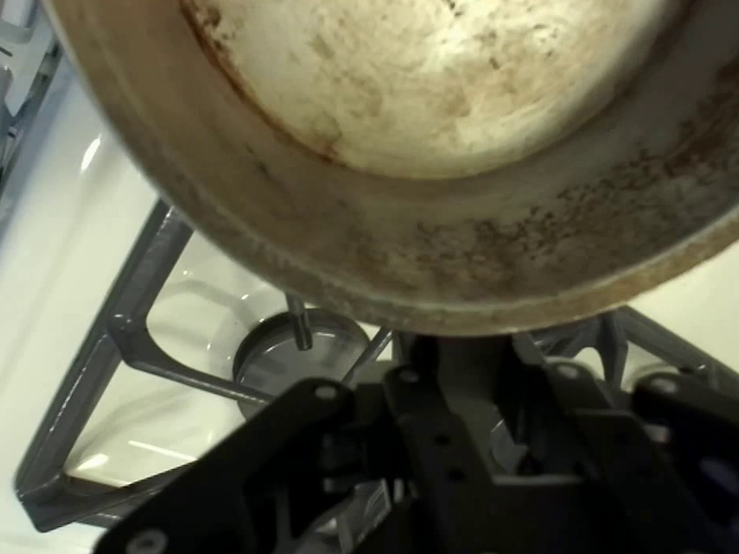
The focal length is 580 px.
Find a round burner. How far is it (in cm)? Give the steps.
Position in the image: (274, 364)
Endpoints: (233, 364), (365, 334)
Apparent size = √((365 − 233)² + (364 − 334)²) = 135 px
True size ≈ 7.6 cm
Distance = focal length × true size ÷ apparent size = 580 × 7.6 ÷ 135 = 32.7 cm
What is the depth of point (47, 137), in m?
0.229
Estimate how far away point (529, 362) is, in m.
0.134
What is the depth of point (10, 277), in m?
0.254
